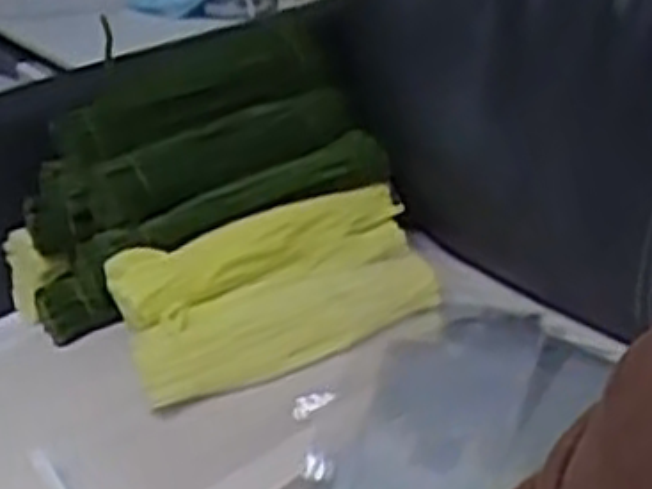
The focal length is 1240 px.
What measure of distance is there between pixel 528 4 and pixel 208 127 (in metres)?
0.359

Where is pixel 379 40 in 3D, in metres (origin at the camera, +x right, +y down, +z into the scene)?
(0.057, -0.219, 1.318)

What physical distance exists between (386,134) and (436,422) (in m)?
0.384

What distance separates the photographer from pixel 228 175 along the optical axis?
1289 millimetres

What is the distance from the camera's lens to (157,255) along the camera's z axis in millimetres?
1190

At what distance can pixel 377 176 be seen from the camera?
131.9 cm

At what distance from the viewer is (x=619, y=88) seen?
1.100 m

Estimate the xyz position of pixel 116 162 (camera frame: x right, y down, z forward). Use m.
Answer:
(-0.207, -0.081, 1.223)

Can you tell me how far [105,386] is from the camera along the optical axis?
1136mm

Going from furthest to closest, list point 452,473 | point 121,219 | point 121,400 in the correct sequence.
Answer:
point 121,219, point 121,400, point 452,473

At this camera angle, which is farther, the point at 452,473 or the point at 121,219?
the point at 121,219

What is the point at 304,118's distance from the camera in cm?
135.7

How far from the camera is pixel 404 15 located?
4.240 feet

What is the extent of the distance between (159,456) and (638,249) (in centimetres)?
45.1

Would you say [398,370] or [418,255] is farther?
[418,255]

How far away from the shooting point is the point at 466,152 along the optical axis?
122.5 cm

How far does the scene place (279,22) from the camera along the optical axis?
1473mm

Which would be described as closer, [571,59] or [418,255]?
[571,59]

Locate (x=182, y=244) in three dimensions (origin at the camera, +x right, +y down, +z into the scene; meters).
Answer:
(-0.142, 0.000, 1.217)

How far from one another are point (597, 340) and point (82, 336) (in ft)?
1.690

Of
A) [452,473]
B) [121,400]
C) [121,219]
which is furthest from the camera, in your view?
[121,219]

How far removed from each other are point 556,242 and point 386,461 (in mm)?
284

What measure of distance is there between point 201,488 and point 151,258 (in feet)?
0.845
